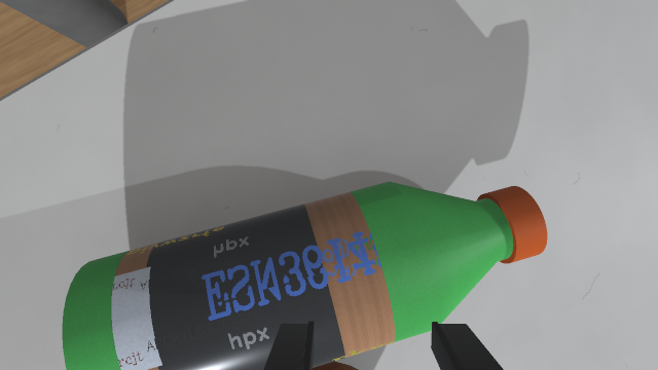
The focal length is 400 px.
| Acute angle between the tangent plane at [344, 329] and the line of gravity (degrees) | 73 degrees |
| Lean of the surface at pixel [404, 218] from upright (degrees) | 48 degrees |
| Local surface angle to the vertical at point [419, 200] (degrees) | 28 degrees |
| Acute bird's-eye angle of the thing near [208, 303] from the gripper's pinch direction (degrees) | 14 degrees |
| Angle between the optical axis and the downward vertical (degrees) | 9 degrees |
